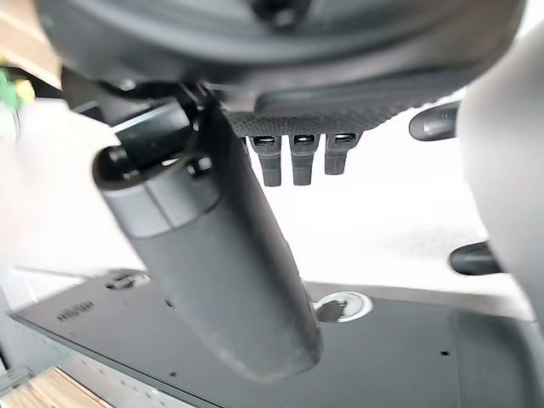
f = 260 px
<question>As seen in the photo, which lies farther from the camera: point x=471, y=244 or point x=502, y=227?
Options: point x=502, y=227 | point x=471, y=244</question>
<answer>point x=471, y=244</answer>
<question>Measure the straight-line distance from point x=491, y=81 to point x=496, y=175.
Options: 6.9 cm | 4.1 cm</question>
<answer>6.9 cm</answer>
<question>What depth does the camera see point x=236, y=19 at?
Options: 6.3 cm | 4.0 cm | 2.5 cm | 10.0 cm</question>
<answer>4.0 cm</answer>
